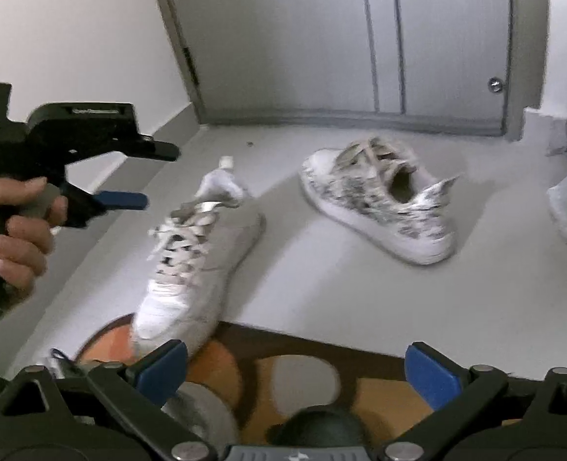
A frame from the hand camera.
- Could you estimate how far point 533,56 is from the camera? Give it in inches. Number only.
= 19.2
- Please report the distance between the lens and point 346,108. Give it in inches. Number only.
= 29.5
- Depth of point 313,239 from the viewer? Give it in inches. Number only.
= 20.7
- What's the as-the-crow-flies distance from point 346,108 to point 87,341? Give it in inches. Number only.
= 26.2
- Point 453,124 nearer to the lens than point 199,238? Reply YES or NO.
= NO
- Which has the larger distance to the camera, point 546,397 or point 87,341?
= point 87,341
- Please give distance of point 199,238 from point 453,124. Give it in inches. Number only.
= 21.6
